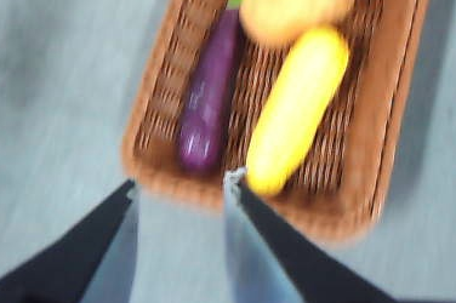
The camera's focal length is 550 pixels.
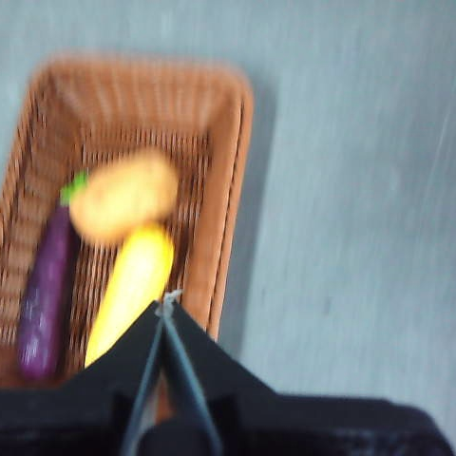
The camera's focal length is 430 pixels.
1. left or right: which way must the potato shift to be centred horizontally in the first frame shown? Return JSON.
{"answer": "left"}
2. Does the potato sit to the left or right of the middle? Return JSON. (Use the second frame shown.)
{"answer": "left"}
